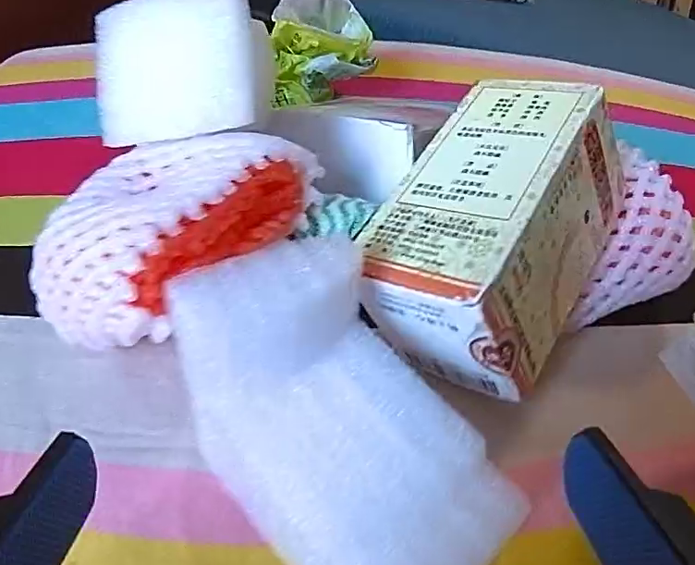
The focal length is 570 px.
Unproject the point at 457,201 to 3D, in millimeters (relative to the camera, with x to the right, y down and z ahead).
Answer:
(32, -23, 161)

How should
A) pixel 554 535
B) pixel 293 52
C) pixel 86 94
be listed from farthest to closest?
pixel 86 94 > pixel 293 52 > pixel 554 535

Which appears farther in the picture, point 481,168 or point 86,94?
point 86,94

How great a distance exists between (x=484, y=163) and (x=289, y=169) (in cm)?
6.0

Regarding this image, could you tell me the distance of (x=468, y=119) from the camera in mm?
187

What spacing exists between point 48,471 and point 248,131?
0.392ft

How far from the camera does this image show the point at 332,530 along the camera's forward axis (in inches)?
4.57

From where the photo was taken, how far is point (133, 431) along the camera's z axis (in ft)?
0.546

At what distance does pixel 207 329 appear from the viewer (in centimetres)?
12.1

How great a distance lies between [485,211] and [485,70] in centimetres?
33.0

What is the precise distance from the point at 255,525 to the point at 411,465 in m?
0.050

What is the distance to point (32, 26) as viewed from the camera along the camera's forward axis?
22.09 inches

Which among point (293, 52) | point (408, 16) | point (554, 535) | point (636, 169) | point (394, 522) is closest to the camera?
point (394, 522)

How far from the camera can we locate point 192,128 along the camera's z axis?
171mm

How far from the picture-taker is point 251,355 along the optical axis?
5.01 inches

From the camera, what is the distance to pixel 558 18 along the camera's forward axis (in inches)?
49.06

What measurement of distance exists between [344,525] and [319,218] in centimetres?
10.3

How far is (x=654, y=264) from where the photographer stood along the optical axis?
0.636 feet

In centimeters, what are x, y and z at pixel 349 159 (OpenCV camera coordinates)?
(0.1, -4.7, 21.4)

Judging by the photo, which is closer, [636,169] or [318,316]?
[318,316]

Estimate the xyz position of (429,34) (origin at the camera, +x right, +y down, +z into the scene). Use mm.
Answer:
(168, -500, 1072)

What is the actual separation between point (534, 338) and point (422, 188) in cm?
5.6
